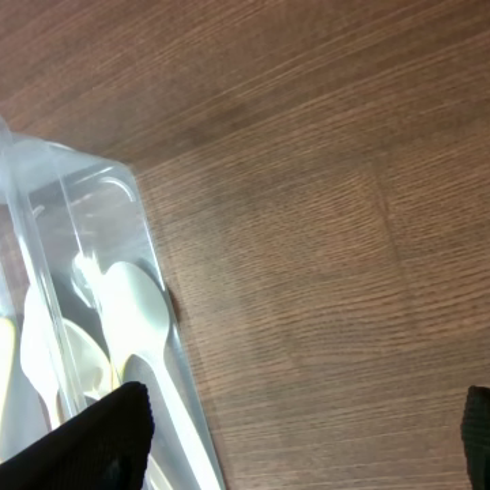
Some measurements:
lateral gap from the jaws to the white spoon at pixel <136, 313>: left by 4 inches
gripper approach distance the white spoon at pixel <136, 313>: 6 inches
